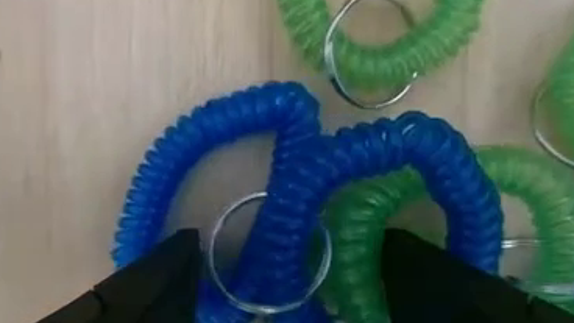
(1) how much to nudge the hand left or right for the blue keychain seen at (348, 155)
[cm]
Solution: 1.2 centimetres to the right.
